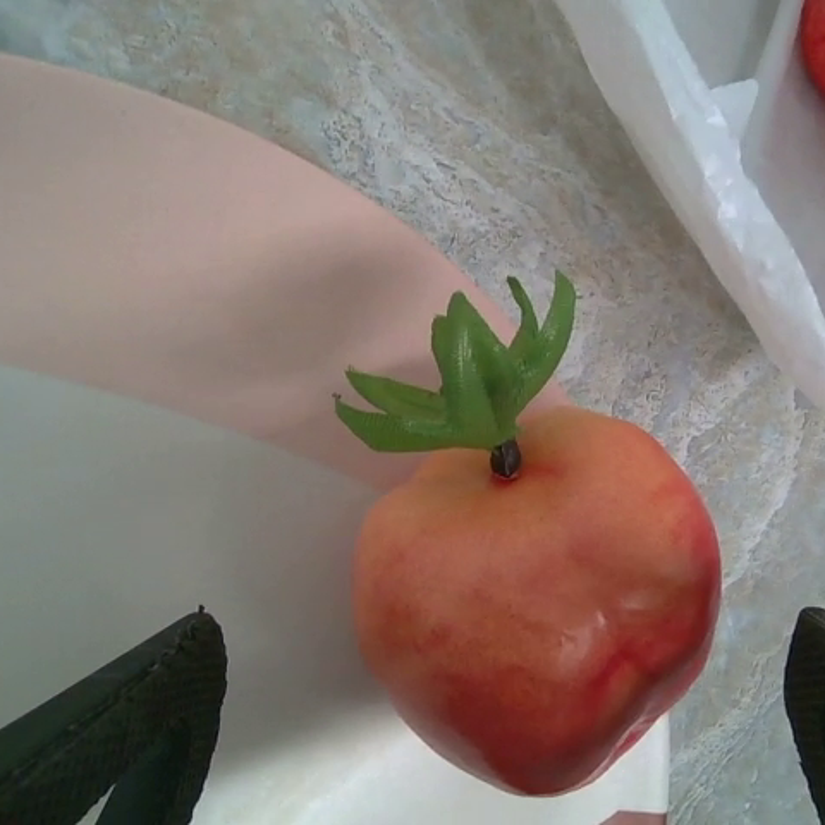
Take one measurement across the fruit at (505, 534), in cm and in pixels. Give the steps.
Real size ≈ 6.0 cm
Opposite edges: (416, 387), (632, 742)
Size in the image = √((632 − 416)² + (742 − 387)²) = 416 px
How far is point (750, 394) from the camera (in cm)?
17.3
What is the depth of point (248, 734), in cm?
11.8
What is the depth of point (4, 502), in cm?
10.6
